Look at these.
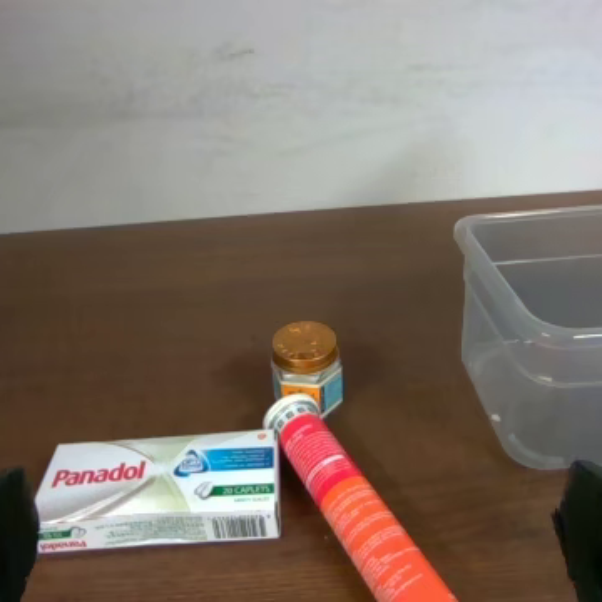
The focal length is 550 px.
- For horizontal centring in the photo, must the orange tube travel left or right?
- Left.
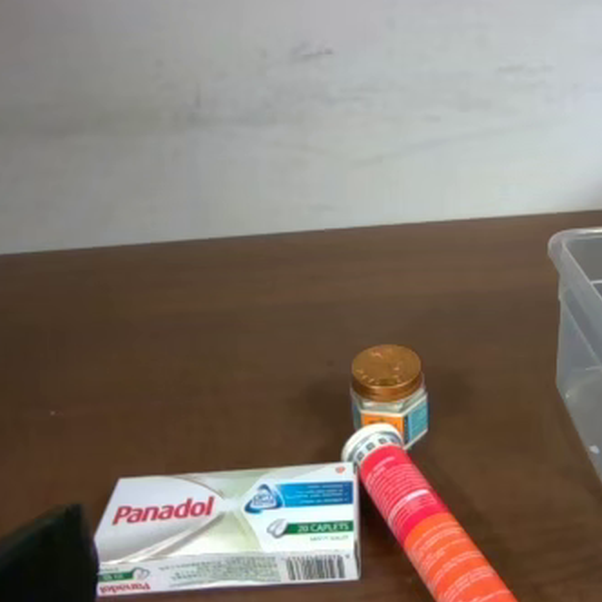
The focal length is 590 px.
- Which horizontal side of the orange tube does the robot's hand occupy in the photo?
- Left.
